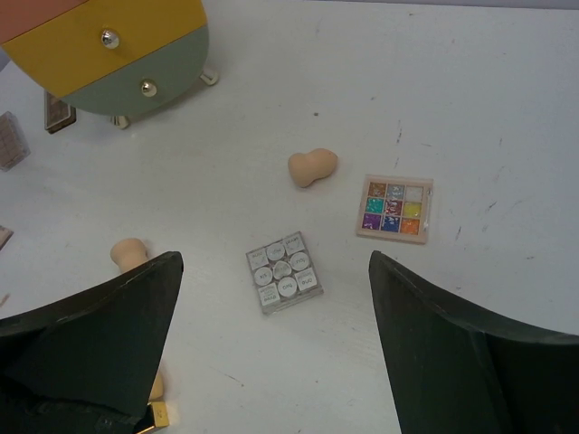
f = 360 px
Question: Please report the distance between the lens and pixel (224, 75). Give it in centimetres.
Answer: Approximately 53.8 centimetres.

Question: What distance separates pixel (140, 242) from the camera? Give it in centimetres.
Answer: I'd estimate 41.7 centimetres.

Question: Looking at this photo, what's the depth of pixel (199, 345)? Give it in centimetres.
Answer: Somewhere near 36.6 centimetres.

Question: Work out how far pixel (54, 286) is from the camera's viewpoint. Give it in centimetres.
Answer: 44.9 centimetres, roughly.

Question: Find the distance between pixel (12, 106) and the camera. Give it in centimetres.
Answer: Pixel (12, 106) sits about 65.6 centimetres away.

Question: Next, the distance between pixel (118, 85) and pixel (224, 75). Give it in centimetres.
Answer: Looks like 15.2 centimetres.

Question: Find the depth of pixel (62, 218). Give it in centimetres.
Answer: I'd say 49.7 centimetres.

